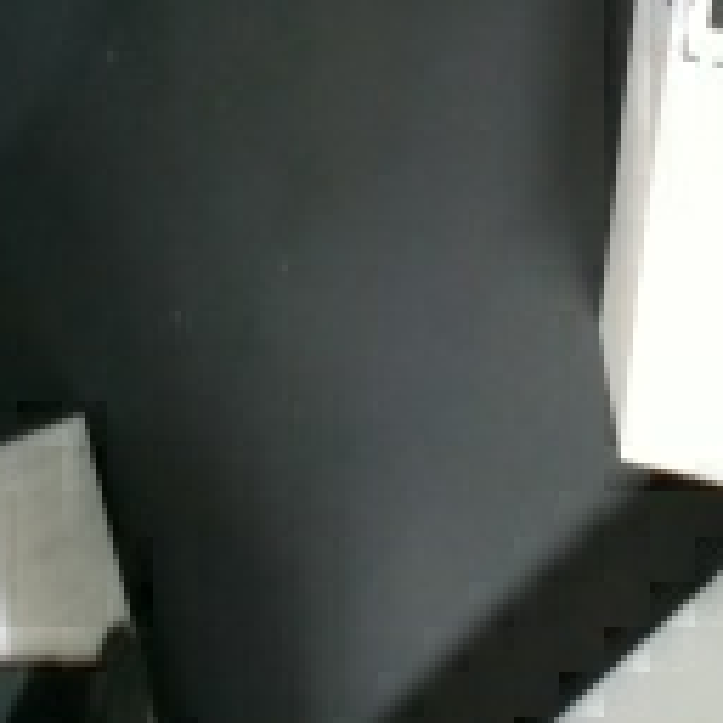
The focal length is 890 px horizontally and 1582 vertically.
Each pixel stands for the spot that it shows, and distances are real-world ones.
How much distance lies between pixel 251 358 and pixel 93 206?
3.3cm

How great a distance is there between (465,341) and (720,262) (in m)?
0.053

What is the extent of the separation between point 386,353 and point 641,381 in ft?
0.176

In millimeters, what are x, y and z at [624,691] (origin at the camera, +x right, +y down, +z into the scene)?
(51, 36, 172)

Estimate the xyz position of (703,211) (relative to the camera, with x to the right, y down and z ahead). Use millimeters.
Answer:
(51, -12, 127)

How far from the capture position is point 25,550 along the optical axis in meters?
0.160

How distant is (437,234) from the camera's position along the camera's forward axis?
0.540 ft

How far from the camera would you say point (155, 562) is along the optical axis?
18.8cm

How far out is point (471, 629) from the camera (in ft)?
0.595

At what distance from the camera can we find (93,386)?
0.594ft

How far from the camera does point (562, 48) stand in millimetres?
154

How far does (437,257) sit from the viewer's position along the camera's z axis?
0.543 ft

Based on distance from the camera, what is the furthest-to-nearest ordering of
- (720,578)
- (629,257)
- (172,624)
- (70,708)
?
(172,624)
(720,578)
(629,257)
(70,708)

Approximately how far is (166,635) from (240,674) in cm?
1.5

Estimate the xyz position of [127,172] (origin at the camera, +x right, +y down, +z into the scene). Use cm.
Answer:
(-4.3, -2.0, 17.0)

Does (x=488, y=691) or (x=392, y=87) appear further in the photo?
(x=488, y=691)

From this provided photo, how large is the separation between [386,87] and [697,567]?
81 millimetres

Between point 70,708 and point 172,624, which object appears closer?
point 70,708

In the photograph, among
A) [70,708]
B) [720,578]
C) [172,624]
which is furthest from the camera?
[172,624]

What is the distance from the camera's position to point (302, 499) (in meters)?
0.180

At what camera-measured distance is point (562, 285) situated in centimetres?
16.3

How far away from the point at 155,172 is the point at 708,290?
9.9 cm

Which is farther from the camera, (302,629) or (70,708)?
(302,629)
